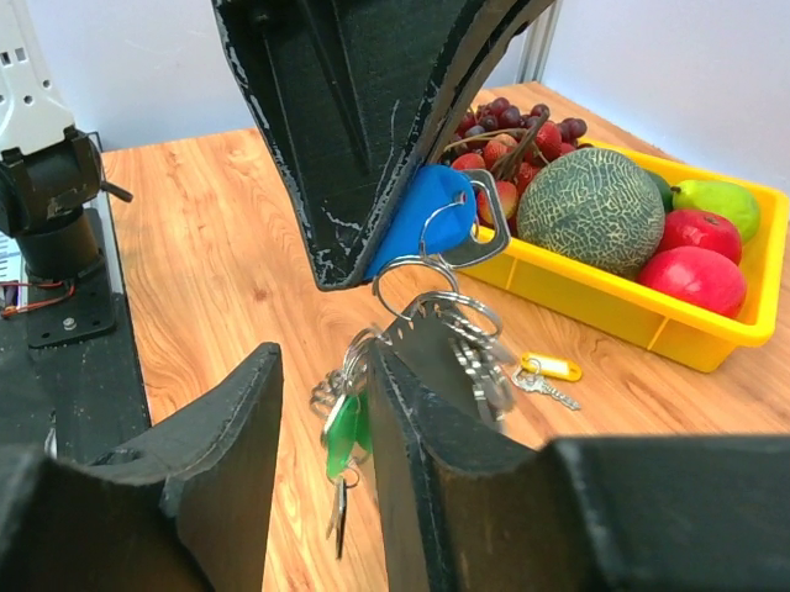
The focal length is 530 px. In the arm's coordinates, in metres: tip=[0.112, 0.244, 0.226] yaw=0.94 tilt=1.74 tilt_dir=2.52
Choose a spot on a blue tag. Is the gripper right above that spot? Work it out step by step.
Blue tag: pixel (421, 216)
Where the gripper would land: below the image
Error right in the image ≈ 0.030 m
Error up in the image ≈ 0.015 m
Image right, in the arm's axes = (cos(yaw), sin(yaw)) = (cos(0.94), sin(0.94)) = (0.590, 0.808)
Image up, in the arm's axes = (-sin(yaw), cos(yaw)) = (-0.808, 0.590)
Move = error right × image right + error up × image up = 0.030 × (0.590, 0.808) + 0.015 × (-0.808, 0.590) = (0.006, 0.033) m
Target = tip + move = (0.112, 0.244) + (0.006, 0.033) = (0.118, 0.277) m
Distance to move = √(0.006² + 0.033²) = 0.034 m
Lined up (within 0.02 m)? 0.034 ≥ 0.02, so no
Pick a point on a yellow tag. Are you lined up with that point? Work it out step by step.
Yellow tag: pixel (541, 368)
Where the gripper would land: below the image
Error right in the image ≈ 0.179 m
Error up in the image ≈ 0.182 m
Image right, in the arm's axes = (cos(yaw), sin(yaw)) = (cos(0.94), sin(0.94)) = (0.590, 0.808)
Image up, in the arm's axes = (-sin(yaw), cos(yaw)) = (-0.808, 0.590)
Move = error right × image right + error up × image up = 0.179 × (0.590, 0.808) + 0.182 × (-0.808, 0.590) = (-0.041, 0.252) m
Target = tip + move = (0.112, 0.244) + (-0.041, 0.252) = (0.071, 0.496) m
Distance to move = √((-0.041)² + 0.252²) = 0.255 m
Lined up (within 0.02 m)? 0.255 ≥ 0.02, so no
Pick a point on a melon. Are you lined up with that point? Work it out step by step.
Melon: pixel (593, 210)
Where the gripper would land: below the image
Error right in the image ≈ 0.218 m
Error up in the image ≈ 0.263 m
Image right, in the arm's axes = (cos(yaw), sin(yaw)) = (cos(0.94), sin(0.94)) = (0.590, 0.808)
Image up, in the arm's axes = (-sin(yaw), cos(yaw)) = (-0.808, 0.590)
Move = error right × image right + error up × image up = 0.218 × (0.590, 0.808) + 0.263 × (-0.808, 0.590) = (-0.084, 0.331) m
Target = tip + move = (0.112, 0.244) + (-0.084, 0.331) = (0.028, 0.575) m
Distance to move = √((-0.084)² + 0.331²) = 0.341 m
Lined up (within 0.02 m)? 0.341 ≥ 0.02, so no
